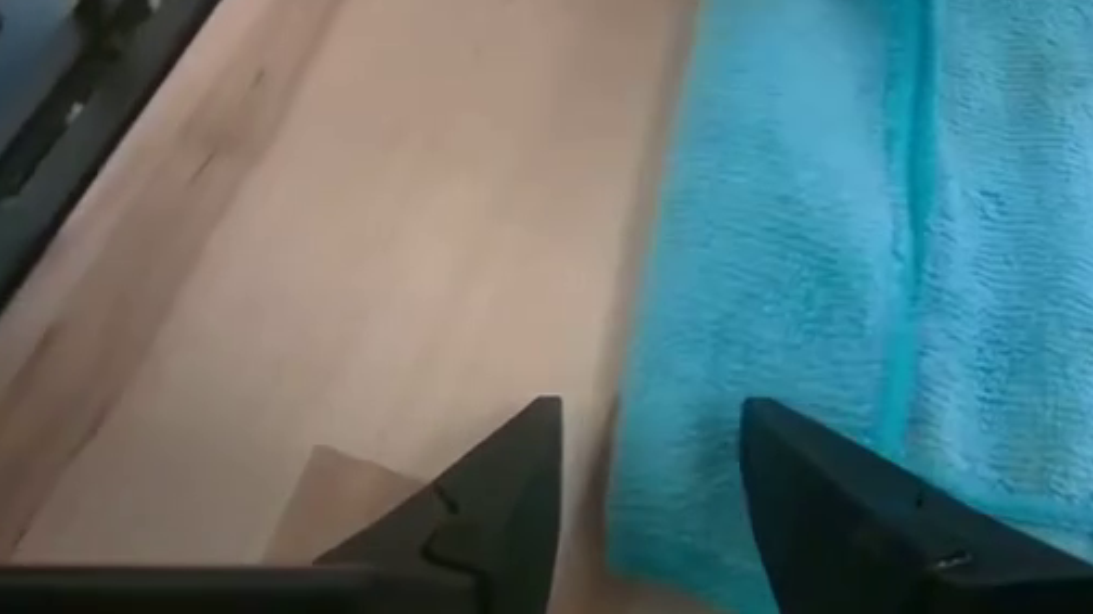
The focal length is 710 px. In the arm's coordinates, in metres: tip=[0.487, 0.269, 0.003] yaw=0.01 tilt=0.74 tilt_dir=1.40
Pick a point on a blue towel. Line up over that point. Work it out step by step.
Blue towel: at (966, 250)
Spot straight below the gripper: (638, 432)
Offset right in the picture: about 0.071 m
Offset up in the picture: about 0.040 m
Picture right, in the arm's axes = (cos(yaw), sin(yaw)) = (cos(0.01), sin(0.01)) = (1.000, 0.010)
Picture up, in the arm's axes = (-sin(yaw), cos(yaw)) = (-0.010, 1.000)
Move = offset right * picture right + offset up * picture up = 0.071 * (1.000, 0.010) + 0.040 * (-0.010, 1.000) = (0.071, 0.041) m
Goal = tip + move = (0.487, 0.269) + (0.071, 0.041) = (0.558, 0.310) m
Length of the move = sqrt(0.071^2 + 0.041^2) = 0.082 m
Lined up before moving (within 0.02 m)? 0.082 >= 0.02, so no
